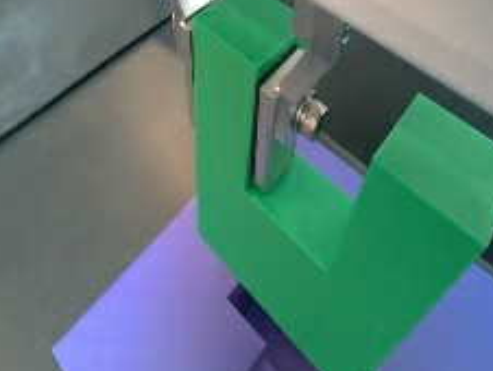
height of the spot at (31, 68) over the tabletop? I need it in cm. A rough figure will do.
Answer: 3cm
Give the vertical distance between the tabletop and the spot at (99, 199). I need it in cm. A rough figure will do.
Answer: 0cm
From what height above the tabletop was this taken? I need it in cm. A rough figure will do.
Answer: 27cm
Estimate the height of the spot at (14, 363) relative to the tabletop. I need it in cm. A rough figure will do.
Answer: 0cm
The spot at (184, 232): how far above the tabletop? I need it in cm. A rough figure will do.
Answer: 5cm
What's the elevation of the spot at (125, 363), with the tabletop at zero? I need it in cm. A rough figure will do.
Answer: 5cm
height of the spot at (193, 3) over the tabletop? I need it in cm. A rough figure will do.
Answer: 19cm
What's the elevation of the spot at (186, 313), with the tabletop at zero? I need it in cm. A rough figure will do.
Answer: 5cm
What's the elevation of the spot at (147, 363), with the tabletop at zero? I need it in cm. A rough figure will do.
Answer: 5cm
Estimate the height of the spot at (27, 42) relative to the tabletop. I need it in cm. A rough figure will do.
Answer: 4cm
